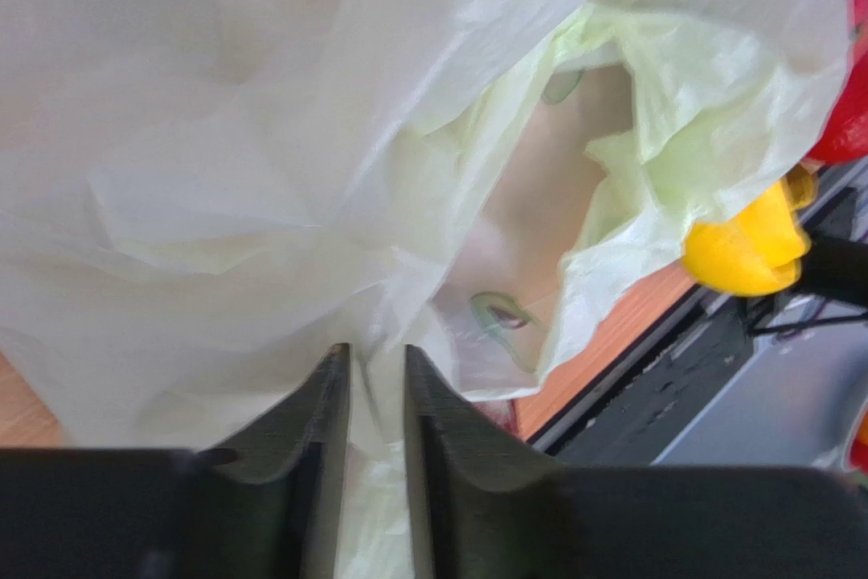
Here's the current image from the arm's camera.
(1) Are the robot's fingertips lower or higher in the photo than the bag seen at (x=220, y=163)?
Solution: lower
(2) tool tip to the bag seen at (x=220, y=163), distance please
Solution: 7.6 centimetres
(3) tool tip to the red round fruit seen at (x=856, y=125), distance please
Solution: 37.4 centimetres
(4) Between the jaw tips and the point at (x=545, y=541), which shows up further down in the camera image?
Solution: the point at (x=545, y=541)
